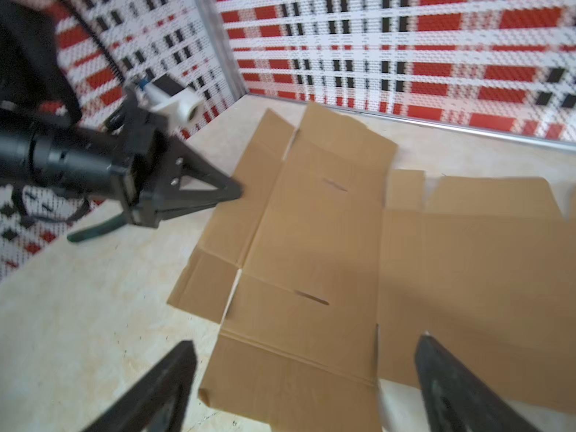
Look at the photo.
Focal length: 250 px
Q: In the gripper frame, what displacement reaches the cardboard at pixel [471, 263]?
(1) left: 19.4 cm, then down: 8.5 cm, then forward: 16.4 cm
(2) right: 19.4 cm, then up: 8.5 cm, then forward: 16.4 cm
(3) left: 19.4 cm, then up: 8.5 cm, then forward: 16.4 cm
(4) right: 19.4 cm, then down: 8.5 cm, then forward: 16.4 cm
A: (4) right: 19.4 cm, then down: 8.5 cm, then forward: 16.4 cm
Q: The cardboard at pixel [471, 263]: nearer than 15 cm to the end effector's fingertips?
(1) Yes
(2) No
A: (2) No
